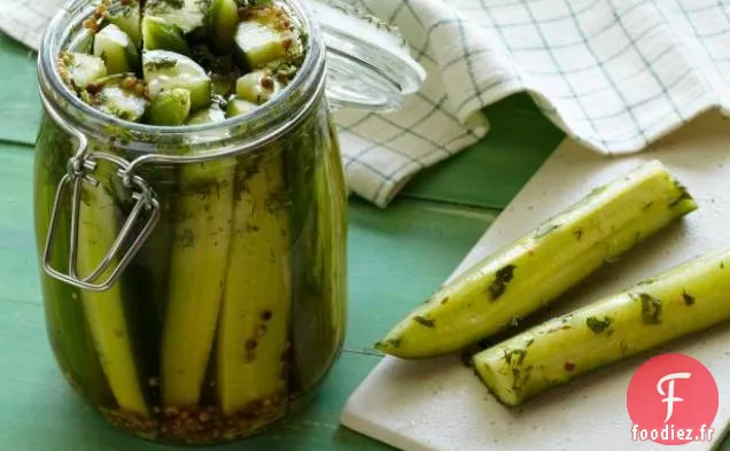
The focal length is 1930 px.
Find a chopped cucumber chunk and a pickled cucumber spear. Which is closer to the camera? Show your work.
Chopped cucumber chunk: at (176, 76), depth ≈ 55.8 cm
Pickled cucumber spear: at (542, 264), depth ≈ 65.8 cm
Depths: 55.8 < 65.8
Answer: chopped cucumber chunk
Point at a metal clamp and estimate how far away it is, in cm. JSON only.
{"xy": [77, 181], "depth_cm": 55.7}
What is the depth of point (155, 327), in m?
0.590
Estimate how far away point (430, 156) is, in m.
0.745
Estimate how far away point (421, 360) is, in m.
0.657
